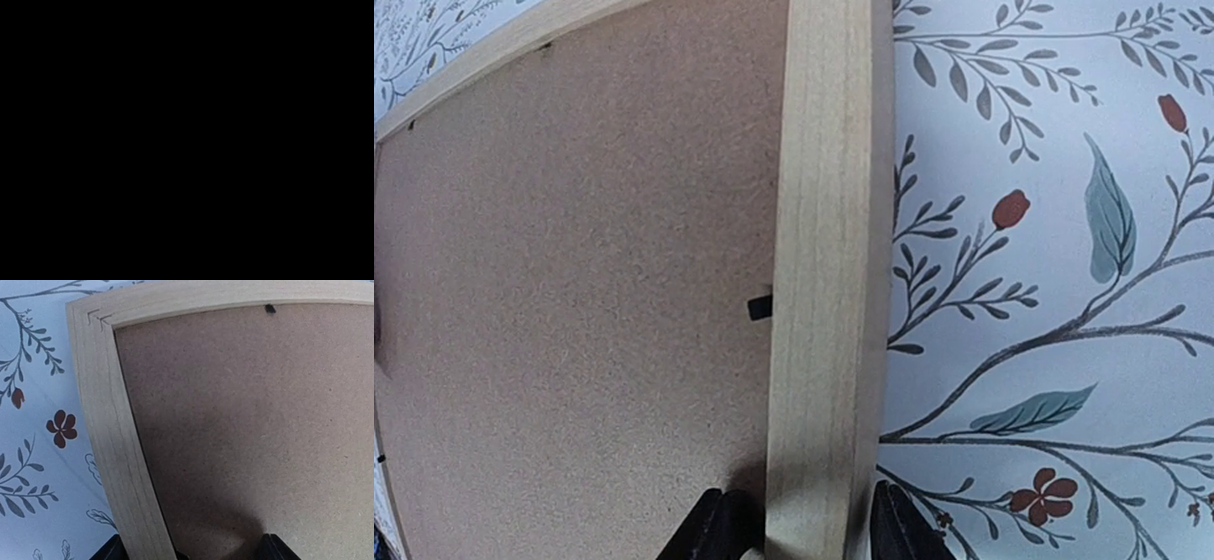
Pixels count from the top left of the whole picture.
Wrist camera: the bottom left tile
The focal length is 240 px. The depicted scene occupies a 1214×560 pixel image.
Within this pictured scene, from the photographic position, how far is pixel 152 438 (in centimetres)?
9.0

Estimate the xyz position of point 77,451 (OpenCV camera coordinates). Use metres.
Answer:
(-0.051, 0.014, 0.104)

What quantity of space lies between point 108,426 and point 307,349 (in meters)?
0.098

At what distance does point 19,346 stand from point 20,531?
0.322 ft

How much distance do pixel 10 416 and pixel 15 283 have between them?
3.33 inches

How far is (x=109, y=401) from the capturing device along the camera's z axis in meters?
0.085

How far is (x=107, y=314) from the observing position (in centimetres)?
8.7

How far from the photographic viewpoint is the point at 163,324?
0.095m

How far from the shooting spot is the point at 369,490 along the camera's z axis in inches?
4.10

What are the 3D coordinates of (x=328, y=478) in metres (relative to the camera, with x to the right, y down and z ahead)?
(0.070, 0.028, 0.100)

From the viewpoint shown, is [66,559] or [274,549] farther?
[66,559]

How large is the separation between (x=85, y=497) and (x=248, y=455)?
0.253 ft

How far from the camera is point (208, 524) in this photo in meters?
0.090

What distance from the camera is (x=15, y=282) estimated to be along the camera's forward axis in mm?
105

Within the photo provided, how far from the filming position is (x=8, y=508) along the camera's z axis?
0.311 feet

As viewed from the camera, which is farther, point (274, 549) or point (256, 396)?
point (256, 396)
